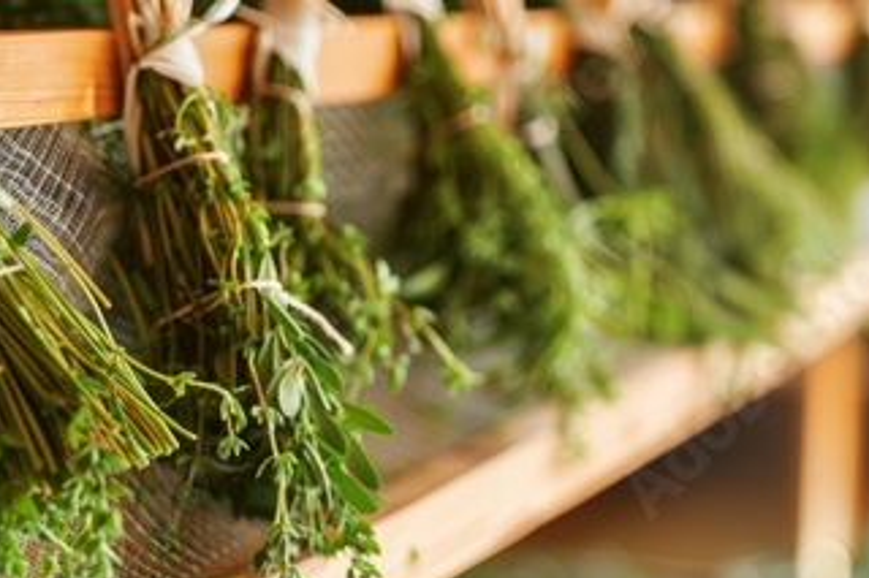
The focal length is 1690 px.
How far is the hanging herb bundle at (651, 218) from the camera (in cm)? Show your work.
Endpoints: (586, 59), (762, 337)
Real size ≈ 28.4 cm
Apparent size = sqrt((762 - 586)^2 + (337 - 59)^2) = 329 px
Depth = focal length * real size / apparent size = 1690 * 28.4 / 329 = 145.9 cm
